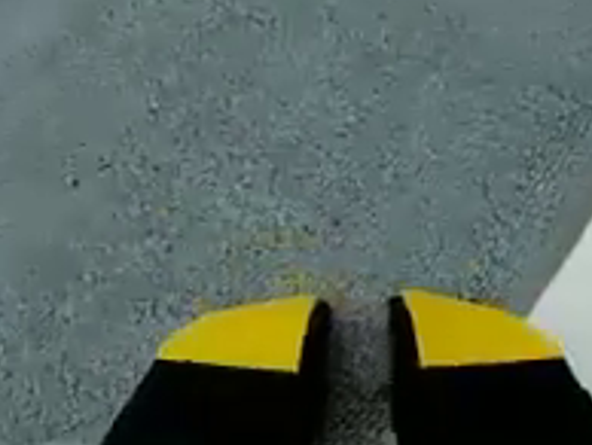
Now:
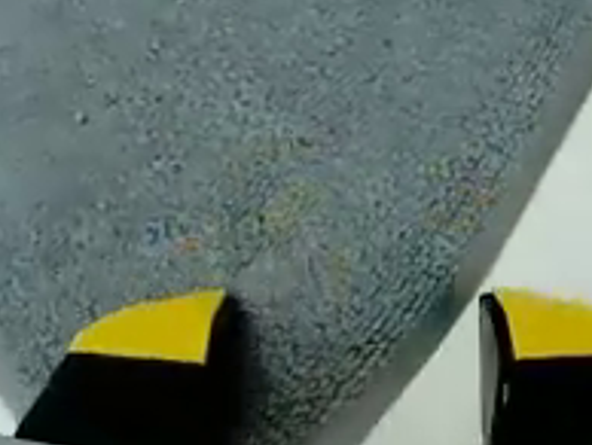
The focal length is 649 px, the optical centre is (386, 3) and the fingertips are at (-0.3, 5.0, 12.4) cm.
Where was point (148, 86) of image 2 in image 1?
[144, 153]
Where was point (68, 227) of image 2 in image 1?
[54, 298]
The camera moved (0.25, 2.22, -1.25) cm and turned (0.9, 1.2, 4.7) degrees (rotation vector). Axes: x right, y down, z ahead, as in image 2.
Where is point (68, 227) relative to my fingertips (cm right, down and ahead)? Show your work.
Match in image 1: (54, 298)
Lens distortion: too large to triangulate
Depth ≈ 13.2 cm
Right of the camera ≈ -7.4 cm
Down from the camera ≈ 5.2 cm
Offset = (right, down, depth) - fingertips = (-7.4, 5.2, 13.2) - (-0.3, 5.0, 12.4) = (-7.1, 0.2, 0.8) cm
Would the fingertips close on that exact spot? no
